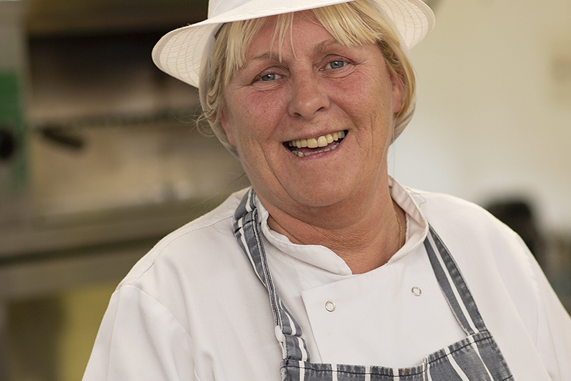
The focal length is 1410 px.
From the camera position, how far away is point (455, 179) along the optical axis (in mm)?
6897

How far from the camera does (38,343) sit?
328 centimetres

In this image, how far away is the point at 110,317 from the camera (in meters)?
1.62

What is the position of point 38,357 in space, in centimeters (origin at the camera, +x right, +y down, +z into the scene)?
(-58, 39, 328)

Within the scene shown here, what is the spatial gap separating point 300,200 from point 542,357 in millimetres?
382

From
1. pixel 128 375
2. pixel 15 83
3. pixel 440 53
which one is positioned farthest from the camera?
pixel 440 53

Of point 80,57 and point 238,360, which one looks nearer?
point 238,360

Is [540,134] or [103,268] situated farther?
[540,134]

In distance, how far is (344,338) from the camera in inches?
64.0

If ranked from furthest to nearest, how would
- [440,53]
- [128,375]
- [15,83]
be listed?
[440,53], [15,83], [128,375]

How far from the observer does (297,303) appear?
1653mm

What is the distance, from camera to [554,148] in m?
6.88

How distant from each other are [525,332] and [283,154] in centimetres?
38

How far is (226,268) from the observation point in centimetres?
167

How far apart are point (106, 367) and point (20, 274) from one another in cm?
122

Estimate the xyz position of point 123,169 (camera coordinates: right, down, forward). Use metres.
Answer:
(-0.36, -0.05, 3.10)

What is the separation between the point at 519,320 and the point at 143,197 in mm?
1493

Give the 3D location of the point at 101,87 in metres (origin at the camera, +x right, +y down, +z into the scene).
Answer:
(-0.40, -0.22, 3.09)

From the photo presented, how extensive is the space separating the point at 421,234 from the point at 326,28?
0.30 metres

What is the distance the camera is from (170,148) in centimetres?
320

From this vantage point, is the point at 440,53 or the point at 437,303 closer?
the point at 437,303

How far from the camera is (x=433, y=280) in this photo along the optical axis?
5.68 feet

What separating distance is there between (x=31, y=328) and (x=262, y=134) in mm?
1770
